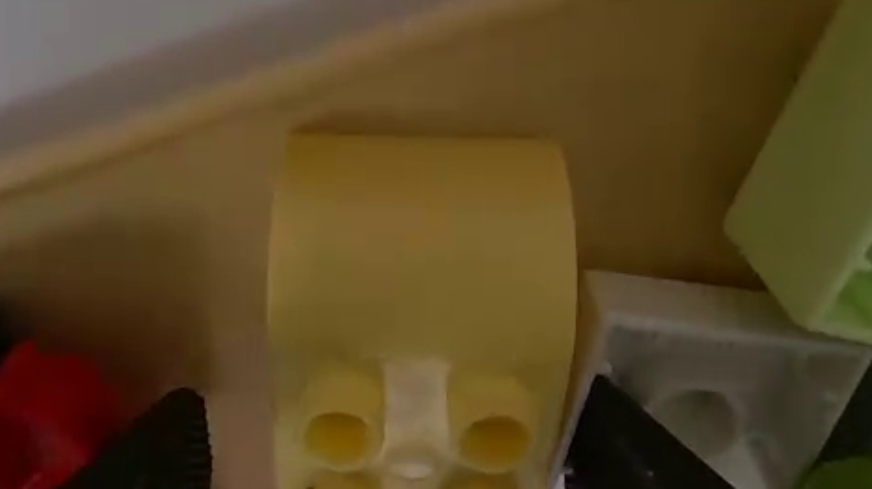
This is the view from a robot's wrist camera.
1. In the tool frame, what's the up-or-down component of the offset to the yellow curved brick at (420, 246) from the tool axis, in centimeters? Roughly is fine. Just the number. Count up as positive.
3
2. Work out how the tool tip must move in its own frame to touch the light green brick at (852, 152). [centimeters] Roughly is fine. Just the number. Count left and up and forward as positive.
(-5, 4, 0)
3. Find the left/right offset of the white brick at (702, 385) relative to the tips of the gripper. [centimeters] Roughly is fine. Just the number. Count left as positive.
-4
